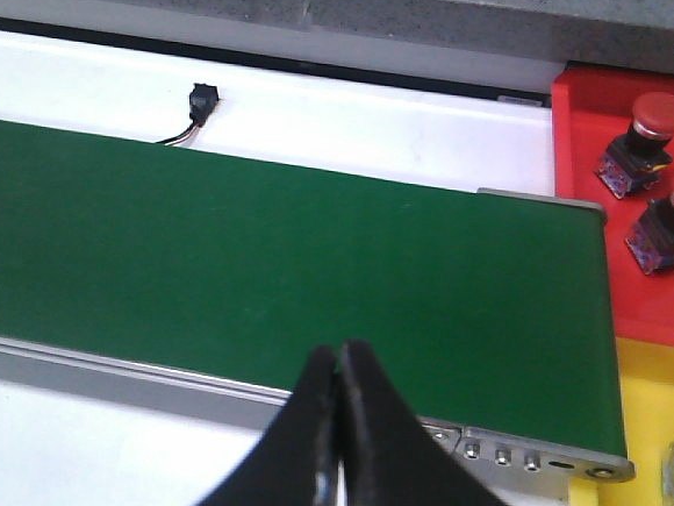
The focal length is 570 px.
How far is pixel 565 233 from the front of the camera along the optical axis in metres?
0.34

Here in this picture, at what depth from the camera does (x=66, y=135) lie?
38.5 cm

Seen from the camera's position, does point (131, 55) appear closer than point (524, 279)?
No

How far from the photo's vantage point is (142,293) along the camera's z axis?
1.048ft

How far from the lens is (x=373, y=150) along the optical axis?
18.62 inches

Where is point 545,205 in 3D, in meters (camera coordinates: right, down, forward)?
(0.130, -0.030, 0.353)

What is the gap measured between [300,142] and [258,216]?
0.15 metres

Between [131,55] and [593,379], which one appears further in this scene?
[131,55]

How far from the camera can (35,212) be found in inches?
13.80

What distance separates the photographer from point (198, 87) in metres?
0.50

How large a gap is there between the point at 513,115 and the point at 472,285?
0.777 ft

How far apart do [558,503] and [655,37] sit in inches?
13.27

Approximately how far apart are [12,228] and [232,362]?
164 mm

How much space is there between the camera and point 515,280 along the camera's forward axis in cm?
32.4

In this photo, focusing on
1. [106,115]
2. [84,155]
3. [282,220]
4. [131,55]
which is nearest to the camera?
[282,220]

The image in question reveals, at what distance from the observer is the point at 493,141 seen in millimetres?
480

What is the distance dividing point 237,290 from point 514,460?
167 mm

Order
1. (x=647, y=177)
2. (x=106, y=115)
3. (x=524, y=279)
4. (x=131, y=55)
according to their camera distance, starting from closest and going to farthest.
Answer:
(x=524, y=279) → (x=647, y=177) → (x=106, y=115) → (x=131, y=55)

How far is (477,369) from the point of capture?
11.59 inches

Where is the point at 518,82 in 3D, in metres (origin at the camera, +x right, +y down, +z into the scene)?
(0.160, -0.150, 0.496)

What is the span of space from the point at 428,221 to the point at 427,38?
19.8 centimetres

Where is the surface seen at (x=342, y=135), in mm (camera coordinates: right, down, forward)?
(4, -100, 483)
